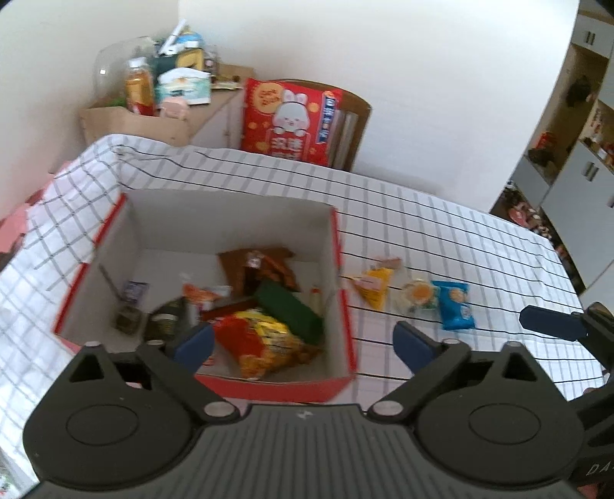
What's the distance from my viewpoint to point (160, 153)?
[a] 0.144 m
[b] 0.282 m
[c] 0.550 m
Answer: [c]
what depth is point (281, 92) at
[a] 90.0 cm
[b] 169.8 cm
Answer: [a]
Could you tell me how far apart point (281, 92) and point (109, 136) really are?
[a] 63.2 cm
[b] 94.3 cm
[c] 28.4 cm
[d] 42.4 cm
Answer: [a]
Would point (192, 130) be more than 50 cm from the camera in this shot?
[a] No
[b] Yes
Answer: [b]
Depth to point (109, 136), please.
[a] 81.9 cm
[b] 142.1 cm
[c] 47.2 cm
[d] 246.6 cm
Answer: [c]
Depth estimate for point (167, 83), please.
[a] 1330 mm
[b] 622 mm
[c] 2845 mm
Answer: [b]
